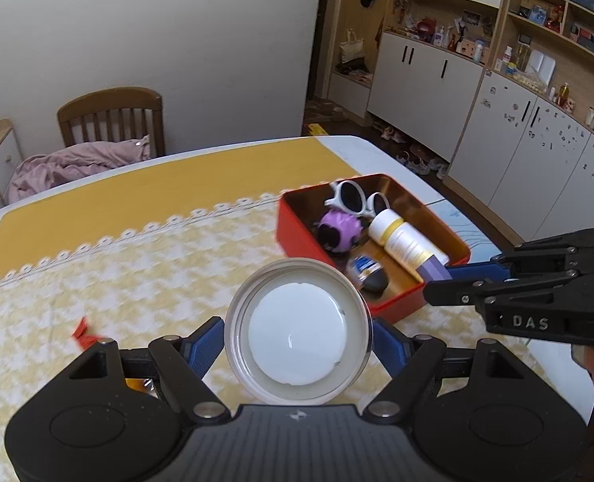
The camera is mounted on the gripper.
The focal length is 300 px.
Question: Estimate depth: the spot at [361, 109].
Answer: 264cm

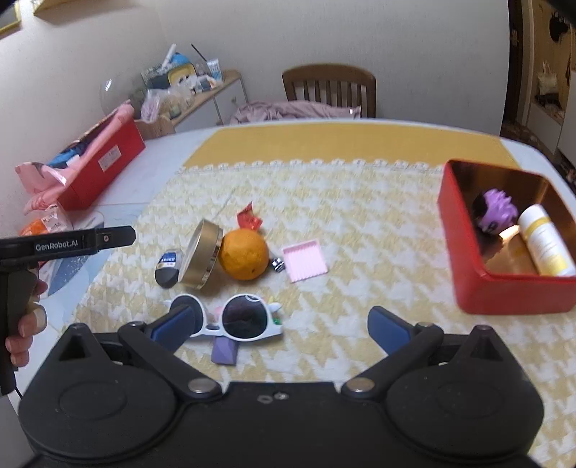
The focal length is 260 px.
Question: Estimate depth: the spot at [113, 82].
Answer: 70cm

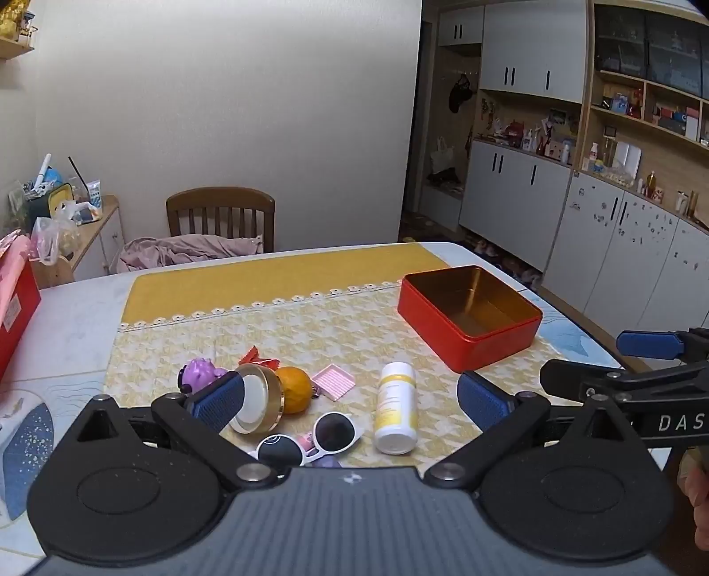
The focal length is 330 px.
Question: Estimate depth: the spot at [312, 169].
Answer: 133cm

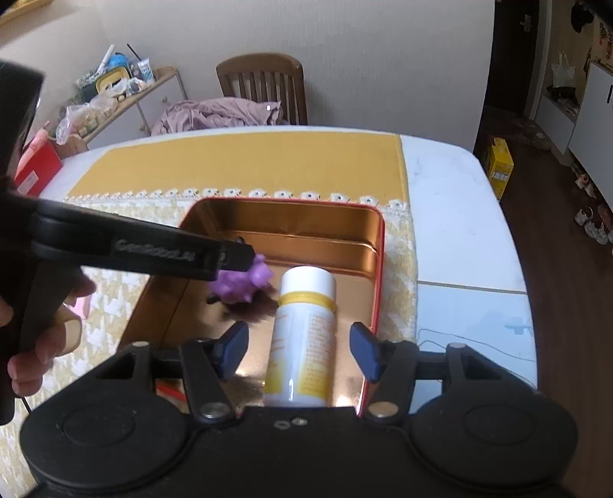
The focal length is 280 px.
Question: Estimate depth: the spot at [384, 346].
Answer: 10cm

